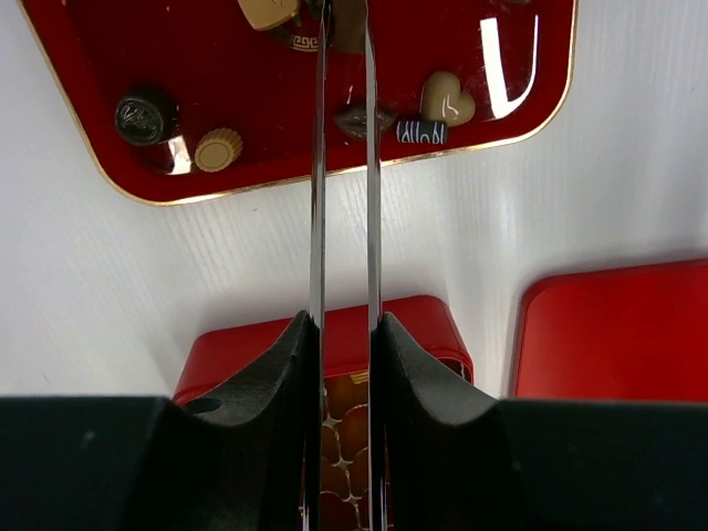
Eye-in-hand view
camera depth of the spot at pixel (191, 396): 24.7 cm.
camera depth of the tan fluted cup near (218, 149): 21.7 cm.
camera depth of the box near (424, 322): 26.7 cm.
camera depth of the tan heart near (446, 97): 21.7 cm.
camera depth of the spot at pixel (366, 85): 21.2 cm.
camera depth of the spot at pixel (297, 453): 9.3 cm.
